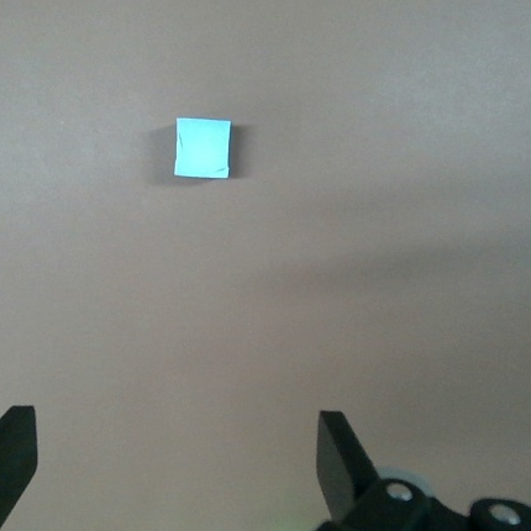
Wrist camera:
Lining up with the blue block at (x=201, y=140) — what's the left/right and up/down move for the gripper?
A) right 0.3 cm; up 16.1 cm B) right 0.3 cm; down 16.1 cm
A
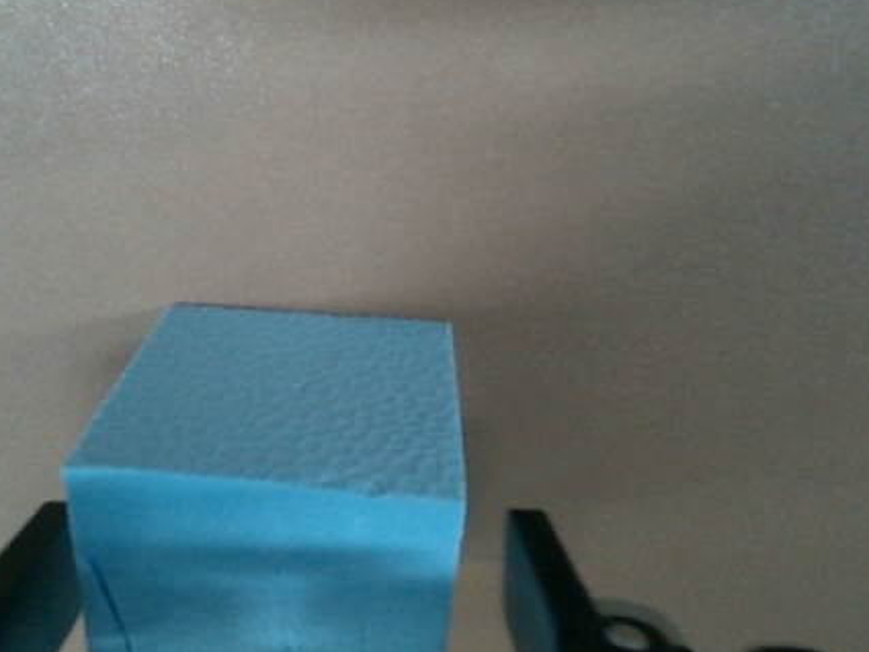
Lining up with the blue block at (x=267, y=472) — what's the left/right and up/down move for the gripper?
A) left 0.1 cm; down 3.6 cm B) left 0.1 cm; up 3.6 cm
B
